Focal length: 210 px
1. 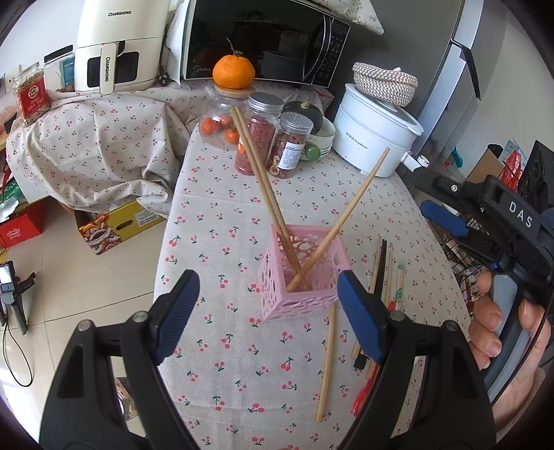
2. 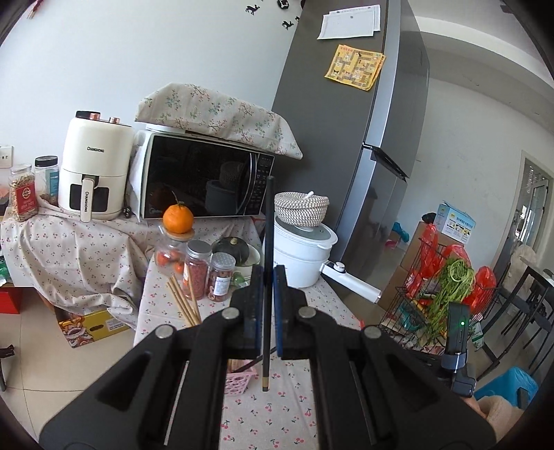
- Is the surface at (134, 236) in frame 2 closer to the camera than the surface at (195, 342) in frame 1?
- no
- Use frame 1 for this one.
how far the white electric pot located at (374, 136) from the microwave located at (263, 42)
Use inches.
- 14 inches
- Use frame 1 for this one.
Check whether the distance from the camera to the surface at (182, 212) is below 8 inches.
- no
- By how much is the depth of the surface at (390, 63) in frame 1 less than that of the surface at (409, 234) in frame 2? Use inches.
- 73 inches
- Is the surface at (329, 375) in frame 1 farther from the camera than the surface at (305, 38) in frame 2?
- no
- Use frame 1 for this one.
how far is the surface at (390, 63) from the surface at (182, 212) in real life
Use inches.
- 31 inches
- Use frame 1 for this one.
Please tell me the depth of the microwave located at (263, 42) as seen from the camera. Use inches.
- 15 inches
